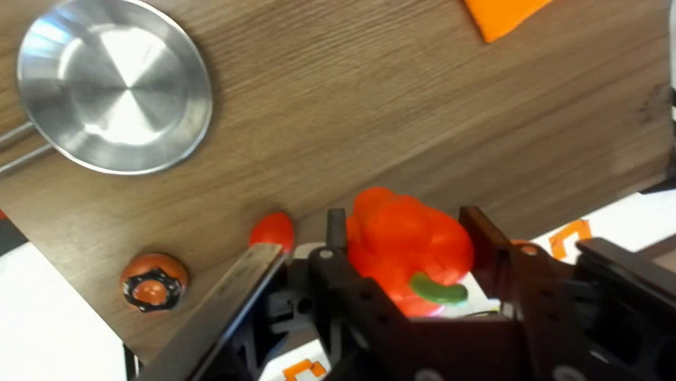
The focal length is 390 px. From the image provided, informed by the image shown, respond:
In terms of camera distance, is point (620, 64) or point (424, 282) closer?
point (424, 282)

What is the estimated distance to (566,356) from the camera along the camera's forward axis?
2.89 inches

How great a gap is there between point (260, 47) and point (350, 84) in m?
0.085

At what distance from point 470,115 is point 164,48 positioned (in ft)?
0.929

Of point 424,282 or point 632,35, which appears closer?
point 424,282

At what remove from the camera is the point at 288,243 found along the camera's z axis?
36.7cm

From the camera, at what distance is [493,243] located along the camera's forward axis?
135 millimetres

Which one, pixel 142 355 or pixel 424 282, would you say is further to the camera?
pixel 142 355

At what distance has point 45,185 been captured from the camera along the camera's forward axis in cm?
34.2

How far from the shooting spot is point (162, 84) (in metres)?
0.322

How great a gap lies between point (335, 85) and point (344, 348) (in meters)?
0.285

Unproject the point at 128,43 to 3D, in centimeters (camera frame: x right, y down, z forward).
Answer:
(-16.7, -11.8, 30.8)

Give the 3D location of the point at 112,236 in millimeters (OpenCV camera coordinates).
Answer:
(-216, 43, 370)

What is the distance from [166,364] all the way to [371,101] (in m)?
0.313

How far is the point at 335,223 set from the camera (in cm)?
14.9

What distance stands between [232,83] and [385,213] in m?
0.237

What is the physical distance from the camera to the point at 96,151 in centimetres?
32.9

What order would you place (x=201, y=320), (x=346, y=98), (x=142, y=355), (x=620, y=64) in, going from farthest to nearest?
(x=142, y=355) → (x=620, y=64) → (x=346, y=98) → (x=201, y=320)

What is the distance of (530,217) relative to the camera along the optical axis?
0.448 meters

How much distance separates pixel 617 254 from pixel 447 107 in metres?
0.277

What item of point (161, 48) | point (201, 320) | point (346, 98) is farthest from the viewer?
point (346, 98)

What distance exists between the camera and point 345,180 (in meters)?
0.389

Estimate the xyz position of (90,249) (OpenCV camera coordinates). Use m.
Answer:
(-0.238, 0.055, 0.372)
